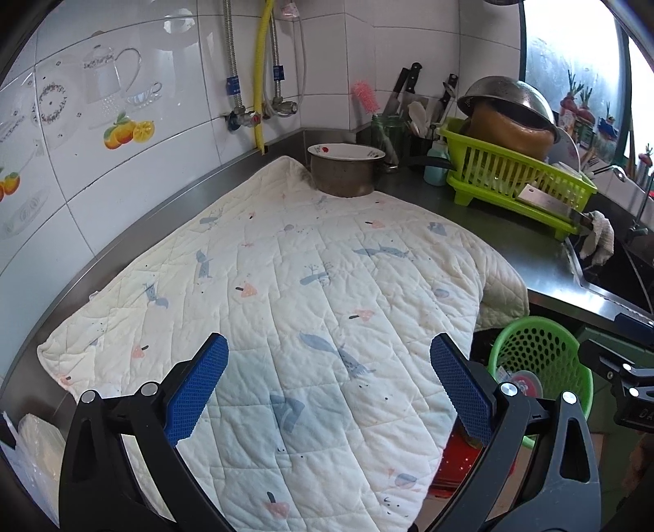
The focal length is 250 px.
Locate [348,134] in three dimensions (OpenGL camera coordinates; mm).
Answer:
(52, 360, -634)

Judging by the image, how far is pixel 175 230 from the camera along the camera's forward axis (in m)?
0.404

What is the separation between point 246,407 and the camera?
9.44 inches

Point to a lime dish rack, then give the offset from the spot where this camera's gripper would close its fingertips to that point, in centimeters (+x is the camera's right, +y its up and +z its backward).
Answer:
(519,180), offset (42.6, 22.2, -29.1)

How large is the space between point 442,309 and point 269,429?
26.7 centimetres

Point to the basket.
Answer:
(540,356)

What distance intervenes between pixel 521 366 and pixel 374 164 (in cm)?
58.3

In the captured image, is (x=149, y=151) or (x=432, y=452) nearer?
(x=432, y=452)

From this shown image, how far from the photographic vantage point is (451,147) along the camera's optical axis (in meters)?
0.474

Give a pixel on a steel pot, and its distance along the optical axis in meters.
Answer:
(348, 172), 0.521 meters

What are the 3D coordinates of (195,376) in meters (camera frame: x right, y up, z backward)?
(-0.050, -0.042, -0.079)

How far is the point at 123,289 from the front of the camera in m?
0.310

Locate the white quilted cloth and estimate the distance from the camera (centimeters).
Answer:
(286,287), 37.3 centimeters

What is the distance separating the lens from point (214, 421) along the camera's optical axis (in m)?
0.223

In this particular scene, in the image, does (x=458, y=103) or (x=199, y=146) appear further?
(x=458, y=103)

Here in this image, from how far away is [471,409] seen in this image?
0.220 ft

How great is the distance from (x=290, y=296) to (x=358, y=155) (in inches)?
16.93

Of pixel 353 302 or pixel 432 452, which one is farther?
pixel 353 302

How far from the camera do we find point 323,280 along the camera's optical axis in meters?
0.379

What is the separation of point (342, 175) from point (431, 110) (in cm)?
45.1

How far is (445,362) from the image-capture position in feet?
0.304
